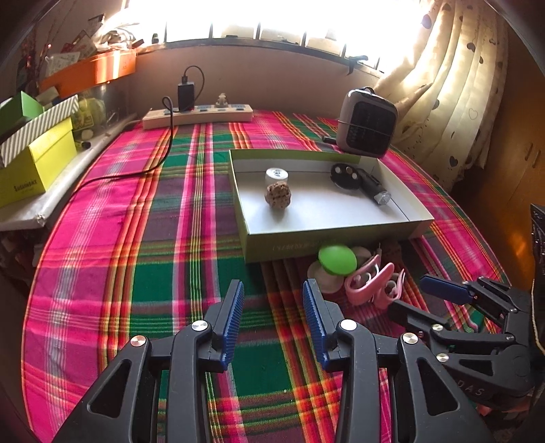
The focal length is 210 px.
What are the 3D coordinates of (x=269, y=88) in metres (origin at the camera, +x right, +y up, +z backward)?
(-0.010, 0.430, -0.527)

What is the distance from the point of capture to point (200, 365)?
62mm

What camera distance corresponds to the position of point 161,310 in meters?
0.136

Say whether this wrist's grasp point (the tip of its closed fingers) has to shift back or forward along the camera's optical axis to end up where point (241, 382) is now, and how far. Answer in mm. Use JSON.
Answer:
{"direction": "back", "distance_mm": 20}

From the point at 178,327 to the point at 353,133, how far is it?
39.8 cm

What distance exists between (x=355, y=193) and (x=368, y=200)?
21 millimetres

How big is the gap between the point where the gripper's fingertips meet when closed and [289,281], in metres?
0.043

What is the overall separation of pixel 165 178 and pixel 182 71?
0.453 meters

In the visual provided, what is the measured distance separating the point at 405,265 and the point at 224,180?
0.238 meters

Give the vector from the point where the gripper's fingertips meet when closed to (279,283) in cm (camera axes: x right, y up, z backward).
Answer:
(0.6, -0.8, -3.8)

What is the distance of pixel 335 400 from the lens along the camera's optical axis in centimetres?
10.6

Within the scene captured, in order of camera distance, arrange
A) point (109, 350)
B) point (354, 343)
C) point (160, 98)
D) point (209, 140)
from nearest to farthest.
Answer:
point (354, 343) → point (109, 350) → point (209, 140) → point (160, 98)

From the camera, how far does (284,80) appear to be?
515 mm

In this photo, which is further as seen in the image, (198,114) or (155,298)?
(198,114)

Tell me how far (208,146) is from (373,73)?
2.082 feet

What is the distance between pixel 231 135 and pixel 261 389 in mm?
380

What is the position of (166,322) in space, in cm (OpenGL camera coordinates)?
(-7.8, -6.7, -13.0)

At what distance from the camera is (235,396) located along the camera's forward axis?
0.339 feet

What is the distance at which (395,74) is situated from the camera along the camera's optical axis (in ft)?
1.444

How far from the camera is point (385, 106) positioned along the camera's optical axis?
30.2cm

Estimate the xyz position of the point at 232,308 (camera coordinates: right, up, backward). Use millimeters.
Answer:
(-19, -36, -92)

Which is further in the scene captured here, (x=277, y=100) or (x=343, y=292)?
(x=277, y=100)

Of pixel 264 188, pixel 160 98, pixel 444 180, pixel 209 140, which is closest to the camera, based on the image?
pixel 264 188

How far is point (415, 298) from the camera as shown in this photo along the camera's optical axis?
0.564 ft

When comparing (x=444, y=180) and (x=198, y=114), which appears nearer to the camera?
(x=198, y=114)

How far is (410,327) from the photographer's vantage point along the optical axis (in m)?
0.113

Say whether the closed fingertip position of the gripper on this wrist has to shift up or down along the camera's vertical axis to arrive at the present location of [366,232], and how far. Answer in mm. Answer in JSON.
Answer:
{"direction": "up", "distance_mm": 33}
